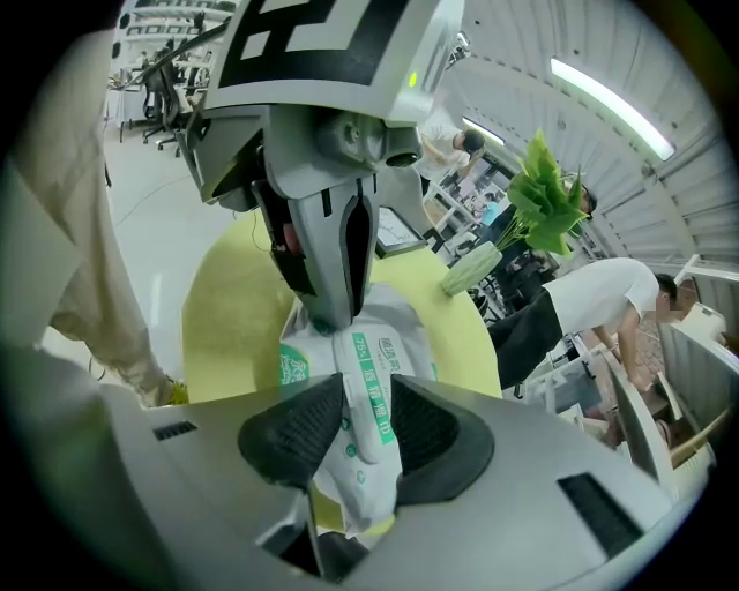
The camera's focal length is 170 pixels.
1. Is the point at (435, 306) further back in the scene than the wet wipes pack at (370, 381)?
Yes.
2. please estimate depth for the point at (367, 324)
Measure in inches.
5.8 inches or so.
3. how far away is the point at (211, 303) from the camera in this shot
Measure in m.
0.109 metres from the camera.
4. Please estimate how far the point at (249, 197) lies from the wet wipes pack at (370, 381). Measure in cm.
That's roughly 15.7 centimetres.
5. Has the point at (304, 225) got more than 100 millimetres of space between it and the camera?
No.
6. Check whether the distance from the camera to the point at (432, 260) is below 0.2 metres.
No.
